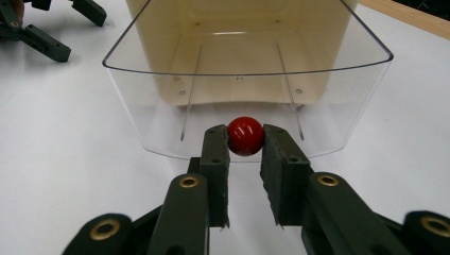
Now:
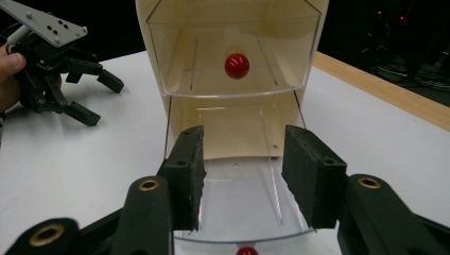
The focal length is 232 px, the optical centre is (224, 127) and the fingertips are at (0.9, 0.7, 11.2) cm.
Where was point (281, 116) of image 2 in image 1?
[304, 47]
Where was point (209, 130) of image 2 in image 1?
[211, 67]
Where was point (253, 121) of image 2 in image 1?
[267, 54]
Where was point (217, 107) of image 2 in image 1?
[218, 33]
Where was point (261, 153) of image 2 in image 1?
[281, 99]
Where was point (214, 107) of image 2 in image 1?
[216, 33]
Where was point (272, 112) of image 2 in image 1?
[291, 40]
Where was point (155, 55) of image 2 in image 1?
out of view
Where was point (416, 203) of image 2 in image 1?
out of view
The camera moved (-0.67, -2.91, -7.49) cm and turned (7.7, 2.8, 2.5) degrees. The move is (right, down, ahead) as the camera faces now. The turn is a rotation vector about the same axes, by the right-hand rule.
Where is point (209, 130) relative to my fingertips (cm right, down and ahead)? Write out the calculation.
Same point in image 1: (211, 67)
Lens distortion: small
Without the rotation = (211, 67) rotated by (-7.7, -2.8, -2.5) degrees = (198, 100)
Parallax in y = 100 - 130 = -30 px
Pixels from centre = 100 - 127 = -27 px
Depth = (focal length * move down - pixels from centre * move ahead) / parallax = (232 * (-2.91) - (-27) * (-7.49)) / (-30) = (-675.12 - 202.23) / (-30) = -877.35 / (-30) = 29.2 cm
Right of the camera = (x - centre x) * depth / focal length = (209 - 224) * 29.2 / 232 = -1.9 cm
Down from the camera = (y - centre y) * depth / focal length = (130 - 127) * 29.2 / 232 = 0.4 cm
Offset = (right, down, depth) - fingertips = (-1.9, 0.4, 29.2) - (0.9, 0.7, 11.2) = (-2.8, -0.3, 18.0) cm
Between the fingers? no
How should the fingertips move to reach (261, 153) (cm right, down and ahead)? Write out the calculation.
Same point in image 1: (281, 99)
Lens distortion: small
Without the rotation = (281, 99) rotated by (-7.7, -2.8, -2.5) degrees = (268, 128)
Parallax in y = 128 - 153 = -25 px
Pixels from centre = 128 - 127 = 1 px
Depth = (focal length * move down - pixels from centre * move ahead) / parallax = (232 * (-2.91) - 1 * (-7.49)) / (-25) = (-675.12 - (-7.49)) / (-25) = -667.63 / (-25) = 26.7 cm
Right of the camera = (x - centre x) * depth / focal length = (261 - 224) * 26.7 / 232 = 4.3 cm
Down from the camera = (y - centre y) * depth / focal length = (153 - 127) * 26.7 / 232 = 3.0 cm
Offset = (right, down, depth) - fingertips = (4.3, 3.0, 26.7) - (0.9, 0.7, 11.2) = (3.4, 2.3, 15.5) cm
Between the fingers? no
